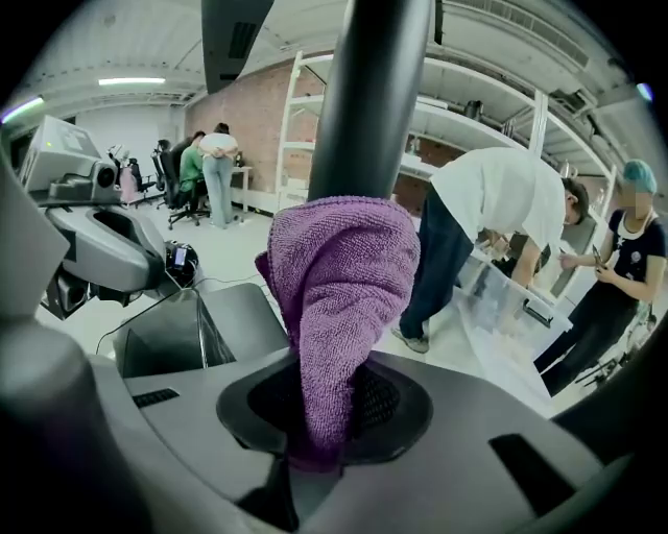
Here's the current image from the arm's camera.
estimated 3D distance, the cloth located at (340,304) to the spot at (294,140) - 248 centimetres
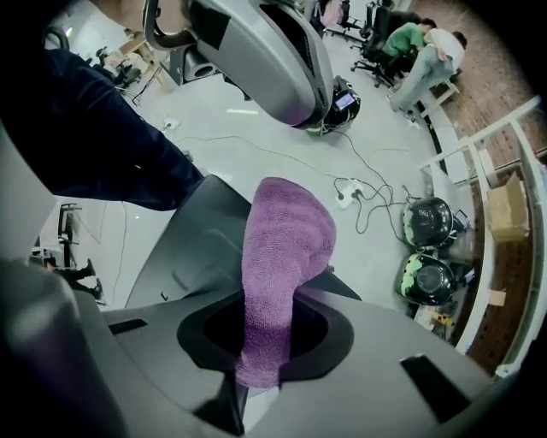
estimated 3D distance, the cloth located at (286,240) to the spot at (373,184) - 101 centimetres
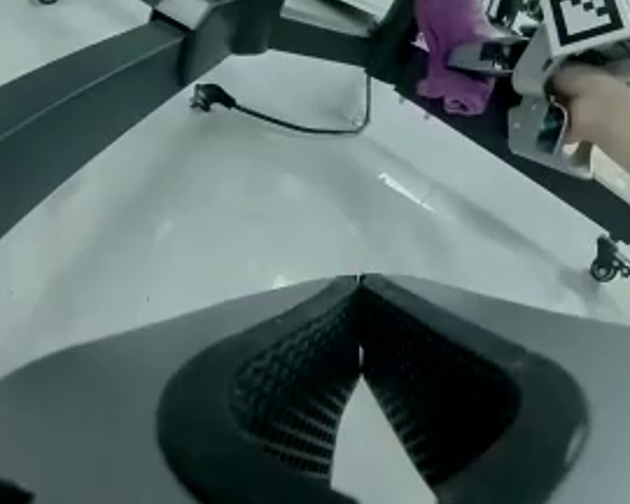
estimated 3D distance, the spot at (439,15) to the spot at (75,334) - 41 centimetres
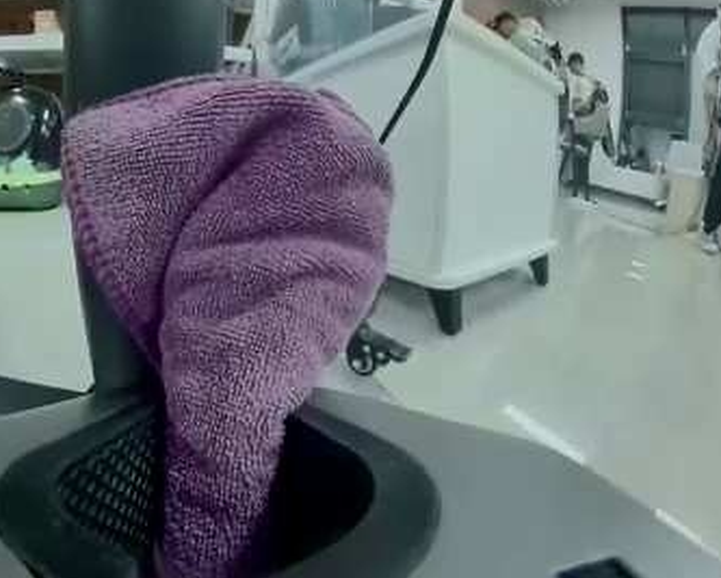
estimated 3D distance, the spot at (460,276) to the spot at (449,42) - 30 centimetres
